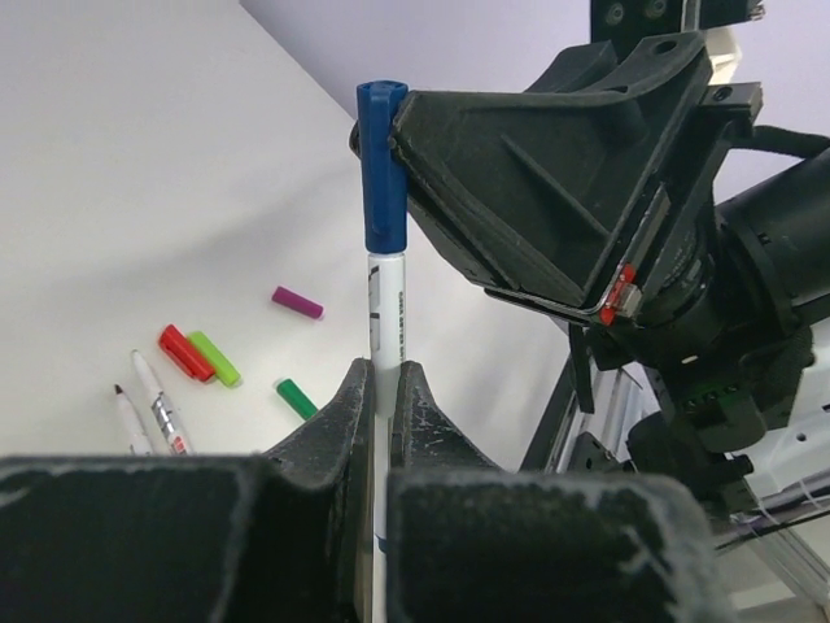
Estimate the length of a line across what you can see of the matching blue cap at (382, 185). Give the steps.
Actual size ~ 4.1 cm
Edges: (382, 81), (382, 253)
Size in the image = 253 - 81 = 172 px
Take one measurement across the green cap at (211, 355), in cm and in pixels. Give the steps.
Actual size ~ 4.5 cm
Edges: (192, 332), (237, 385)
Size in the image = sqrt((237 - 192)**2 + (385 - 332)**2) = 70 px
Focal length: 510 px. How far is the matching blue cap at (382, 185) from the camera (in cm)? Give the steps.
Distance from the camera = focal length * actual size / size in the image = 510 * 4.1 / 172 = 12.2 cm
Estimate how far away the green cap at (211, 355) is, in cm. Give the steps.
Distance from the camera = focal length * actual size / size in the image = 510 * 4.5 / 70 = 32.8 cm
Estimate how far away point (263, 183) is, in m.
0.483
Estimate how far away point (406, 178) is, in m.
0.131
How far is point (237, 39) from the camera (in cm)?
62.6
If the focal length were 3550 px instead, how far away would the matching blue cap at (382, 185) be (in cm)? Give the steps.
Distance from the camera = focal length * actual size / size in the image = 3550 * 4.1 / 172 = 84.6 cm
